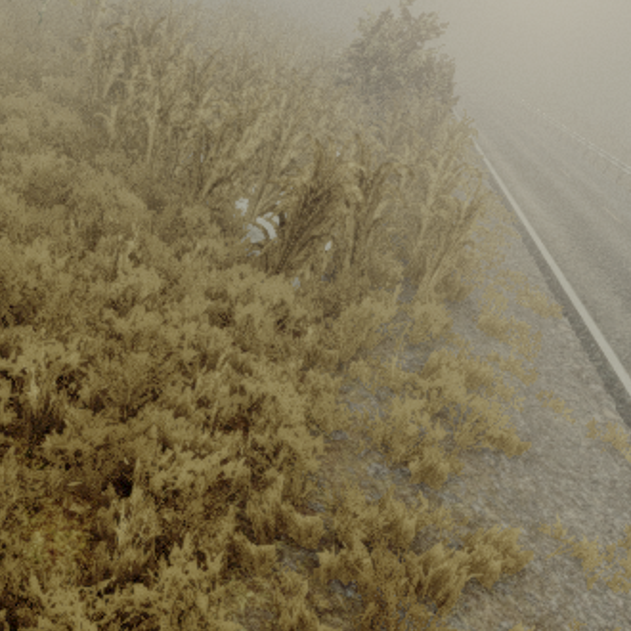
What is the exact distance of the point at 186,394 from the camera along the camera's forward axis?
457cm

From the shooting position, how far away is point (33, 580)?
8.51 ft

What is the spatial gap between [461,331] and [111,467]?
18.2ft

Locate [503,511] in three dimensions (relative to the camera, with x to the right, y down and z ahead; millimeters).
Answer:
(1495, 1615, 5269)

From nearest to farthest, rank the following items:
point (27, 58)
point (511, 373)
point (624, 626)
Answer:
point (624, 626), point (511, 373), point (27, 58)

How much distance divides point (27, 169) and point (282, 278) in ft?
10.6

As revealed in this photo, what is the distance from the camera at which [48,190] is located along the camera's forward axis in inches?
269

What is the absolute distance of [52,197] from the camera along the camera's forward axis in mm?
6897

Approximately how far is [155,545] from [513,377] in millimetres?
5215

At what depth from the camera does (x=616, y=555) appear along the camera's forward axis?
538 centimetres

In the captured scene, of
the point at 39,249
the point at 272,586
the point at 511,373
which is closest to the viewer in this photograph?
the point at 272,586

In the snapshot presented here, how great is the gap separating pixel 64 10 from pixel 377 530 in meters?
18.0

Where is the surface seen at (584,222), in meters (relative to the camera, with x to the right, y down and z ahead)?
(6.78, -2.38, 17.11)

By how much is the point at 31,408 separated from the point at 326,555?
2176 millimetres

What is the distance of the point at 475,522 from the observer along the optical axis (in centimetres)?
499

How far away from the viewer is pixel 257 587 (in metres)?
3.75

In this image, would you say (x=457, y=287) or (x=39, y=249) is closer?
(x=39, y=249)

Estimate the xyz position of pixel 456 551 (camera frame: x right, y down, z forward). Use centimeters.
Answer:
(91, 160, 428)

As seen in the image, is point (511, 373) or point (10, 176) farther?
point (511, 373)

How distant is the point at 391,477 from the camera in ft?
16.6

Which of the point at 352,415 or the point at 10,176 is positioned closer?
the point at 352,415
